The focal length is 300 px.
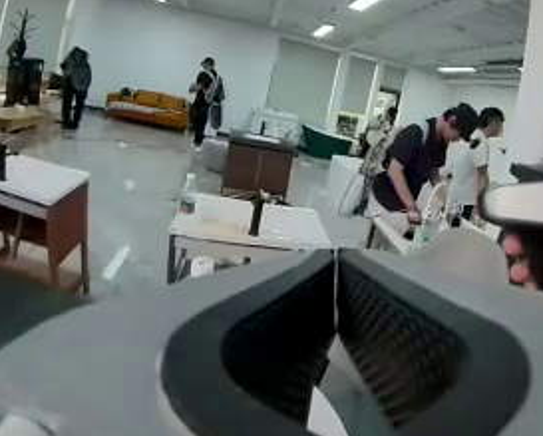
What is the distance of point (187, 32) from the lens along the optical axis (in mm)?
4667

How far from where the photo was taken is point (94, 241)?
241.3cm

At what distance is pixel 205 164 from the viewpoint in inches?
179.29

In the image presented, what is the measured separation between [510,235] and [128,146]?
5213 millimetres

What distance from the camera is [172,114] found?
18.286 feet

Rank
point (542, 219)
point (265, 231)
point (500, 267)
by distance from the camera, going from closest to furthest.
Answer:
1. point (542, 219)
2. point (500, 267)
3. point (265, 231)

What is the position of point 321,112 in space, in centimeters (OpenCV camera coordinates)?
(84.6, -182.4, 503.5)

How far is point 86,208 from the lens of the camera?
66.70 inches

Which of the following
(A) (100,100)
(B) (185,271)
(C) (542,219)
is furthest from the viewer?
(A) (100,100)

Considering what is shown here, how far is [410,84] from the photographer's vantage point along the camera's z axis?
168.97 inches

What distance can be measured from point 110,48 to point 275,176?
4.06 meters

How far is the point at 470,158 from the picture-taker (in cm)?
218.9

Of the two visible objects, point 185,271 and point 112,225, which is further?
point 112,225

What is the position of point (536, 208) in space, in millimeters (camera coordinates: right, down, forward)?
(163, 7, 151)

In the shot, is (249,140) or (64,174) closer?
(64,174)

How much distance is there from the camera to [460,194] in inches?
92.53

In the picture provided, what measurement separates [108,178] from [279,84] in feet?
10.03

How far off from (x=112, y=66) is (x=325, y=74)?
12.944ft

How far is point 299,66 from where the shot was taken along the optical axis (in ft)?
15.43

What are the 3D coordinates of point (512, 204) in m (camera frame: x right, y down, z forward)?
(0.152, 0.002, 0.161)

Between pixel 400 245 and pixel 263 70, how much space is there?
449.6cm

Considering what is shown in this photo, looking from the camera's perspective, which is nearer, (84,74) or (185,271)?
(185,271)

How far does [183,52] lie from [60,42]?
230.6 cm
